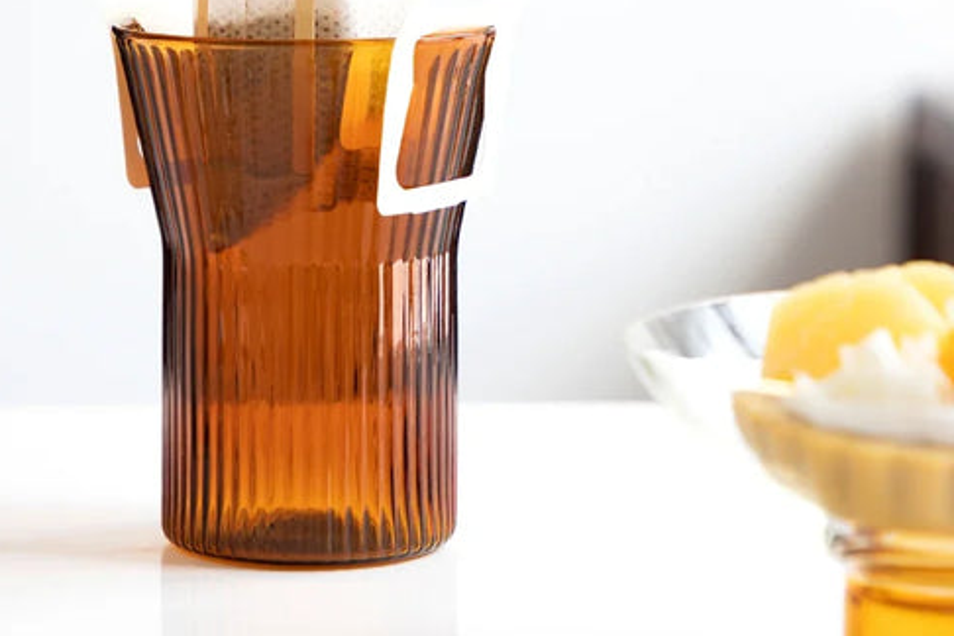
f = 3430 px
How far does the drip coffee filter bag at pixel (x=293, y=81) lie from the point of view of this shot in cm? 78.6 cm
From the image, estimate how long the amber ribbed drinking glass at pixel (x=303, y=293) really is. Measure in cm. 12.1 cm
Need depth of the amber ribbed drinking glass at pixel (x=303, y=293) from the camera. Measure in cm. 79.3 cm
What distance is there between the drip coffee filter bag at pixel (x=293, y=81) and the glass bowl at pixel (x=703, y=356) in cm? 12.8 cm
